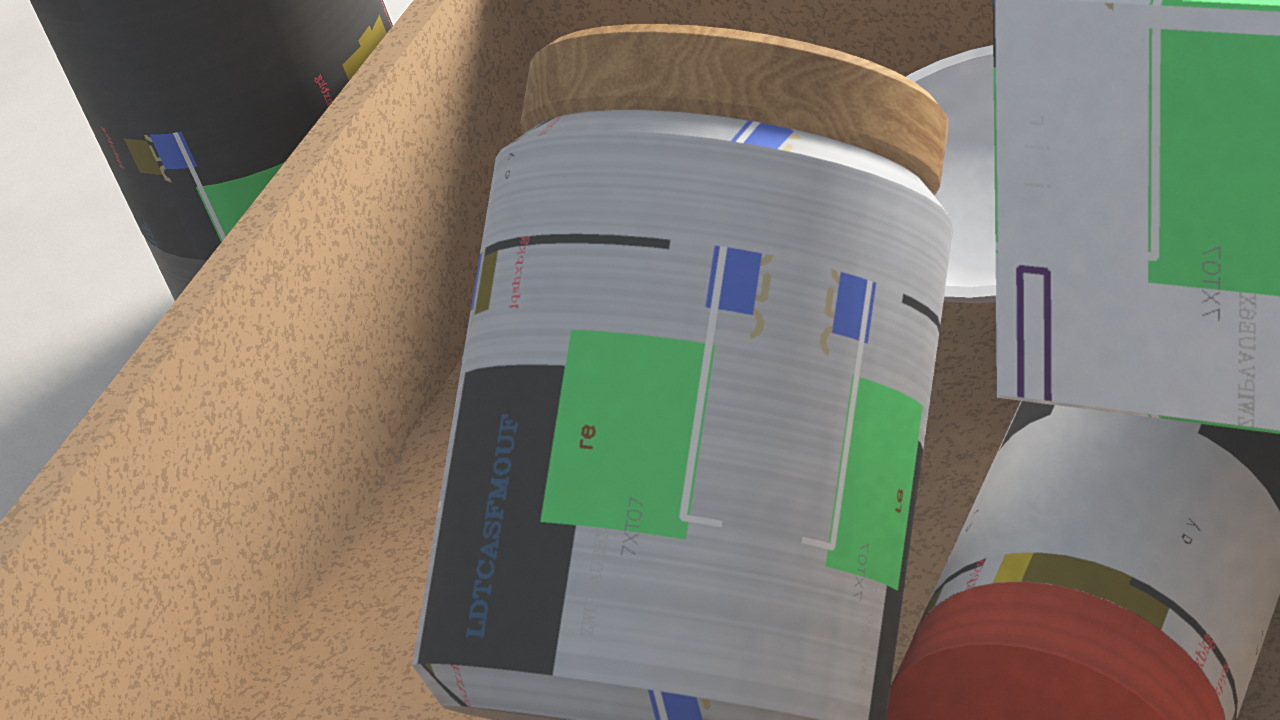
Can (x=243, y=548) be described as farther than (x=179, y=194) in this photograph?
No

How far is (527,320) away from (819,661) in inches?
2.87

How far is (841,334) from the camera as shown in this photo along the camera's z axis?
46.7 cm

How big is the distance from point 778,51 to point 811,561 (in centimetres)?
8.3

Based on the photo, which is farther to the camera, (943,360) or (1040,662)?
(943,360)

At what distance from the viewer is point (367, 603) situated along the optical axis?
62.5 centimetres

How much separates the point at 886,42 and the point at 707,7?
0.147 feet

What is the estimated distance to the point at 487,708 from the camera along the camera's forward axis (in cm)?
46.8

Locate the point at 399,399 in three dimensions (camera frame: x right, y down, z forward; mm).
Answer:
(-55, 9, 666)

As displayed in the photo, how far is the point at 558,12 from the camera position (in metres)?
0.71

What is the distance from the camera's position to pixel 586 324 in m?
0.47

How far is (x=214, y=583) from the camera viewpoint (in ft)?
1.99

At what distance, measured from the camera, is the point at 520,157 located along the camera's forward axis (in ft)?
1.59

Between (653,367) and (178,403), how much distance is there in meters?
0.17

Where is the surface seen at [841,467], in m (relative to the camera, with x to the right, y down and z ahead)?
(0.032, 0.017, 0.466)

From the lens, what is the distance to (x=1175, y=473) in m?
0.50

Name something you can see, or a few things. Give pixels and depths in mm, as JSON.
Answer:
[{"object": "jar", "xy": [692, 387], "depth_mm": 459}]

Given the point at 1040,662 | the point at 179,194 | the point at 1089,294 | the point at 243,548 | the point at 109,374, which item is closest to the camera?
the point at 1089,294
